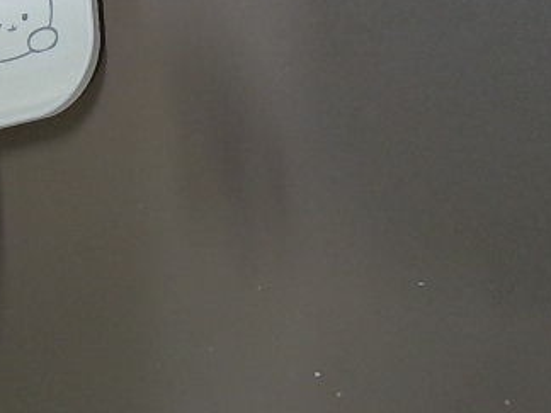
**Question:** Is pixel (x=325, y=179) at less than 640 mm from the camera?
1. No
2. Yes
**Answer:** 2. Yes

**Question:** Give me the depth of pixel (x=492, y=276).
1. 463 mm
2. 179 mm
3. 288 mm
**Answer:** 3. 288 mm

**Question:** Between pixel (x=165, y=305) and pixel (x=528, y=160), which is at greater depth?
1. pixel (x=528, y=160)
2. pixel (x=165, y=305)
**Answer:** 2. pixel (x=165, y=305)

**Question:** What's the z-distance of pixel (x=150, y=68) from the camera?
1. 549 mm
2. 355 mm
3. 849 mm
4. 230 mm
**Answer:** 2. 355 mm

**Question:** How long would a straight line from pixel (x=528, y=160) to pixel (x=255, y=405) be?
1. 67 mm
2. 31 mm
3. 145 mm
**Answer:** 3. 145 mm

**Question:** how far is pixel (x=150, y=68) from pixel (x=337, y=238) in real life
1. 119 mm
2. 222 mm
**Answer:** 1. 119 mm

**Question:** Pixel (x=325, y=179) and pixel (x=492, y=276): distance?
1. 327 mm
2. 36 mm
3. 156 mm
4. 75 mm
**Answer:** 4. 75 mm

